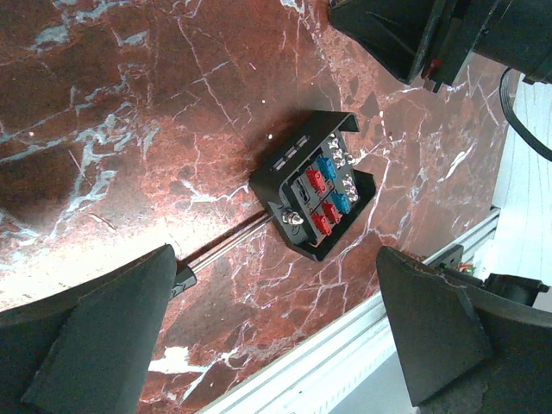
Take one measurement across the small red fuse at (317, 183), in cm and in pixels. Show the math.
Actual span ≈ 1.8 cm
Edges: (312, 169), (321, 192)
Apparent span = sqrt((321 - 312)^2 + (192 - 169)^2) = 25 px
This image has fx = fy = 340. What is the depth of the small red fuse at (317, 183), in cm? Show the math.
Depth = focal length * actual span / apparent span = 340 * 1.8 / 25 = 24.5 cm
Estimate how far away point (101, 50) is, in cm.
15.8
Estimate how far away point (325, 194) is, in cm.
25.9
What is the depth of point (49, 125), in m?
0.152
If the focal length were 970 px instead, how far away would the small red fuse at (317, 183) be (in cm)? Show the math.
Depth = focal length * actual span / apparent span = 970 * 1.8 / 25 = 69.8 cm
